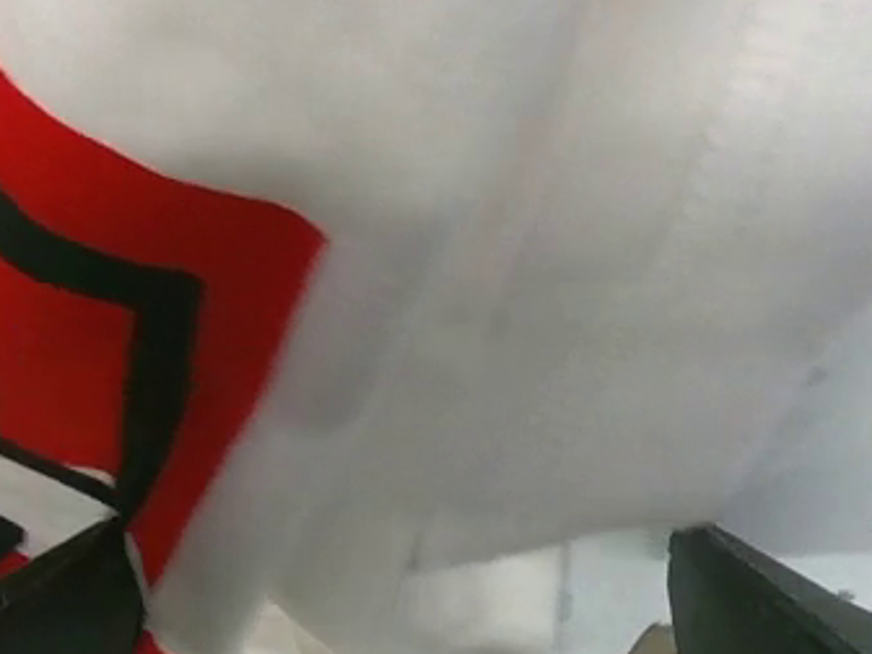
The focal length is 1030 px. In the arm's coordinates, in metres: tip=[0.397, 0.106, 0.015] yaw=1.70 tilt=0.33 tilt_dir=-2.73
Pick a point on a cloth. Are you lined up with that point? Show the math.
Cloth: pixel (367, 188)
Where the gripper would land: (403, 546)
Gap right in the picture ≈ -0.003 m
Gap up in the picture ≈ 0.056 m
Picture right, in the arm's axes = (cos(yaw), sin(yaw)) = (cos(1.70), sin(1.70)) = (-0.129, 0.992)
Picture up, in the arm's axes = (-sin(yaw), cos(yaw)) = (-0.992, -0.129)
Move = gap right * picture right + gap up * picture up = -0.003 * (-0.129, 0.992) + 0.056 * (-0.992, -0.129) = (-0.055, -0.010) m
New position = tip + move = (0.397, 0.106) + (-0.055, -0.010) = (0.342, 0.096) m
Distance to move = sqrt((-0.055)^2 + (-0.010)^2) = 0.056 m
Lined up (within 0.02 m)? 0.056 >= 0.02, so no
